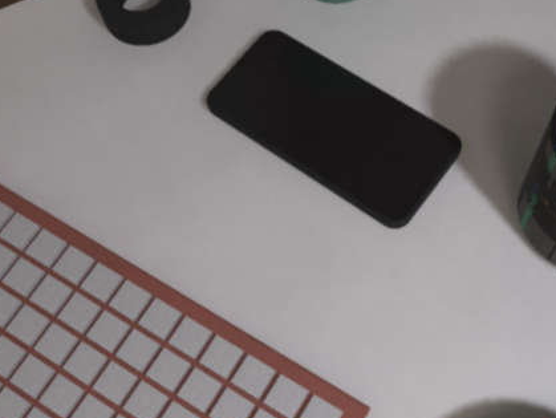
Operator: What's the range from the camera to the phone located at column 335, row 128? Round it. Reply in plain English.
Robot: Around 46 cm.
Operator: For this image, determine the depth of the surface at column 345, row 398. Round it. Reply in plain English.
Robot: Approximately 39 cm.
Operator: How far apart, point to point, are the phone located at column 335, row 128 and the surface at column 242, row 372? Round it. Reply in plain English.
Robot: Looks like 15 cm.
Operator: Find the depth of the keyboard located at column 69, row 357. Round it. Reply in plain English.
Robot: Estimated at 41 cm.
Operator: What's the camera's distance to the surface at column 293, row 255? Round it. Reply in plain English.
Robot: 44 cm from the camera.
Operator: How far is the surface at column 208, row 90 from me, looking through this camera? Round it. Reply in plain English.
Robot: Depth: 49 cm.
